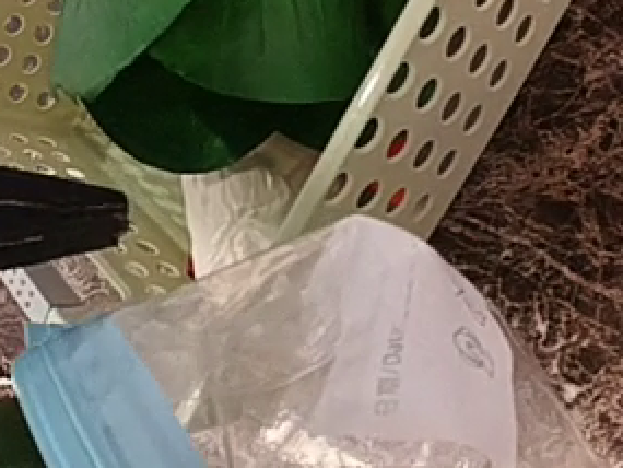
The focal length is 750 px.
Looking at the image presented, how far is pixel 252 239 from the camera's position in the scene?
0.714 ft

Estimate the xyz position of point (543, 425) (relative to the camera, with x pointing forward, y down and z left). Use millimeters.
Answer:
(206, 55, -68)

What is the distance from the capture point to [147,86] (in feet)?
0.700

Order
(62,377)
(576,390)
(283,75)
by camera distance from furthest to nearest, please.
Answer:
(576,390) > (283,75) > (62,377)

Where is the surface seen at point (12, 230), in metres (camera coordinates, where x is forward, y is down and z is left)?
(0.109, -0.001, 0.046)

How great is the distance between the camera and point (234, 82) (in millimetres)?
167

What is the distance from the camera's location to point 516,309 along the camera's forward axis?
22.0cm

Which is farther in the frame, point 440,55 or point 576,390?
point 576,390

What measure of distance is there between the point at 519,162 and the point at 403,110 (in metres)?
0.066

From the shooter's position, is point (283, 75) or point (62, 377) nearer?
point (62, 377)

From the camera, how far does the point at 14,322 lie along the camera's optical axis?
37.3 cm

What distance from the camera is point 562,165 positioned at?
21.5 centimetres

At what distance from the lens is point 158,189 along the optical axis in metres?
0.312

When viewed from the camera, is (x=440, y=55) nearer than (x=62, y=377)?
No

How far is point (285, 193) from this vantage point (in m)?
0.217

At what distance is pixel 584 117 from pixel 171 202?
17.0cm

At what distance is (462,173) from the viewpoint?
0.224 metres

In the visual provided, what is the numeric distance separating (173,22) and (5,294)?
275mm

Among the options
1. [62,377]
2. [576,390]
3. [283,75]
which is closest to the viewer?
[62,377]

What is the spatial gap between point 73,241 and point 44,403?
0.055m

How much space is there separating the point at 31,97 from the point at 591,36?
9.51 inches

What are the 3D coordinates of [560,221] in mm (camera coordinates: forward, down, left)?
(214, -4, -74)

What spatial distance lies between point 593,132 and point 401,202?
0.064 metres
